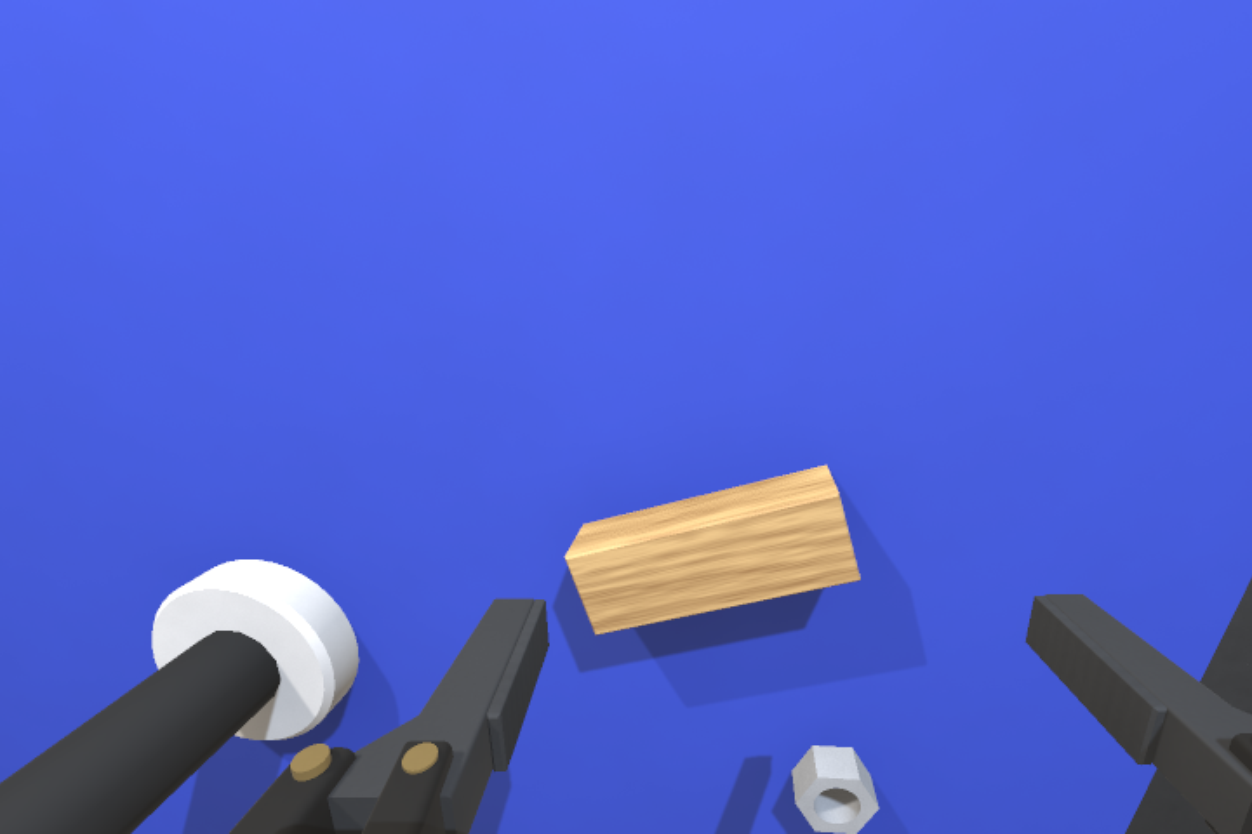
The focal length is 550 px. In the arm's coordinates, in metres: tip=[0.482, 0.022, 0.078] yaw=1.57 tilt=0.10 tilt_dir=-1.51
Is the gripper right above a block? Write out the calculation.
Block: at (713, 551)
Where the gripper would land: (764, 451)
Gap right in the picture ≈ -0.019 m
Gap up in the picture ≈ -0.030 m
Picture right, in the arm's axes = (cos(yaw), sin(yaw)) = (cos(1.57), sin(1.57)) = (0.001, 1.000)
Picture up, in the arm's axes = (-sin(yaw), cos(yaw)) = (-1.000, 0.001)
Move = gap right · picture right + gap up · picture up = -0.019 · (0.001, 1.000) + (-0.030) · (-1.000, 0.001) = (0.030, -0.019) m
New position = tip + move = (0.482, 0.022) + (0.030, -0.019) = (0.512, 0.003) m
Length of the move = √(0.030² + (-0.019)²) = 0.036 m
Lined up (within 0.02 m)? 0.036 ≥ 0.02, so no
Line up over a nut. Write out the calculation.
Nut: at (833, 803)
Where the gripper would land: (764, 451)
Gap right in the picture ≈ 0.039 m
Gap up in the picture ≈ -0.173 m
Picture right, in the arm's axes = (cos(yaw), sin(yaw)) = (cos(1.57), sin(1.57)) = (0.001, 1.000)
Picture up, in the arm's axes = (-sin(yaw), cos(yaw)) = (-1.000, 0.001)
Move = gap right · picture right + gap up · picture up = 0.039 · (0.001, 1.000) + (-0.173) · (-1.000, 0.001) = (0.173, 0.039) m
New position = tip + move = (0.482, 0.022) + (0.173, 0.039) = (0.655, 0.061) m
Length of the move = √(0.173² + 0.039²) = 0.177 m
Already lined up (within 0.02 m)? 0.177 ≥ 0.02, so no
